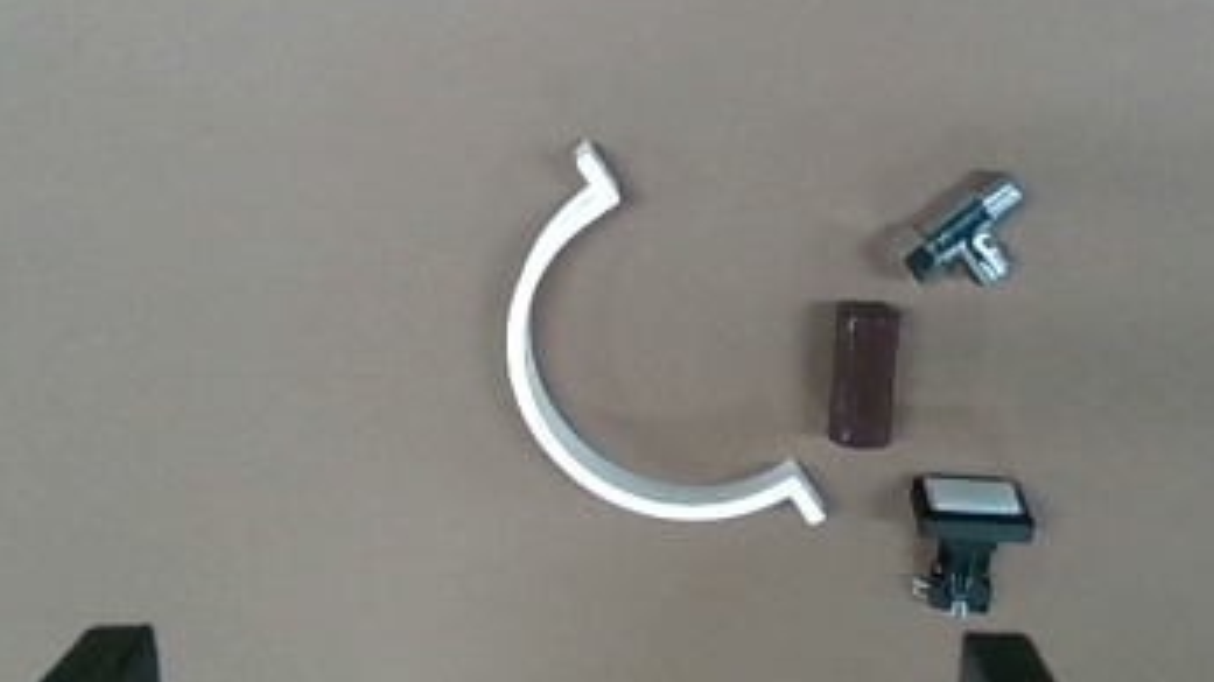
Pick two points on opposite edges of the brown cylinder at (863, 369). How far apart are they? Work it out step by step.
Physical size ≈ 6.4 cm
Edge pixels: (858, 447), (868, 304)
Size in pixels = √((868 − 858)² + (447 − 304)²) = 143 px
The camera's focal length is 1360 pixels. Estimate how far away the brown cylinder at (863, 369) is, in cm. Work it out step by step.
Distance = focal length × physical size ÷ size in pixels = 1360 × 6.4 ÷ 143 = 60.9 cm
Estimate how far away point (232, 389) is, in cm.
63.1
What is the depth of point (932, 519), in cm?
60.2
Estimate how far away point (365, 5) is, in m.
0.59
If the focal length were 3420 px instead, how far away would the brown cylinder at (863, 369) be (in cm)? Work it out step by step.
Distance = focal length × physical size ÷ size in pixels = 3420 × 6.4 ÷ 143 = 153.1 cm
